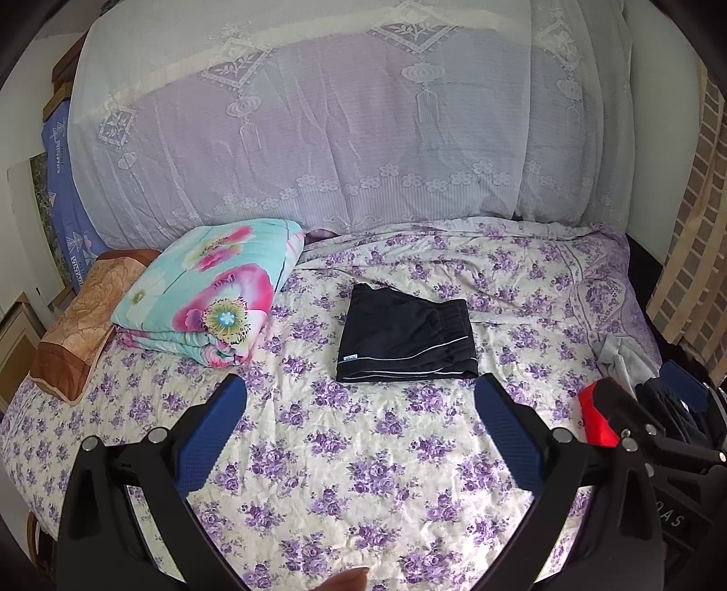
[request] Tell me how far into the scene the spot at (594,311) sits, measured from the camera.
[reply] Estimated at 54.5 cm.
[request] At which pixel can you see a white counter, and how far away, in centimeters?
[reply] This image doesn't seem to have a white counter in it.
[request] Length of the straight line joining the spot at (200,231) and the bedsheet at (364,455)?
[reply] roughly 75.2 cm
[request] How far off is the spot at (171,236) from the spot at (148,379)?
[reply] About 55.4 cm, straight-line.
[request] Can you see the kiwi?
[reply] no
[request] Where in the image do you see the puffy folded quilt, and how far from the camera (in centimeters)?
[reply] (209,291), 52.2 cm
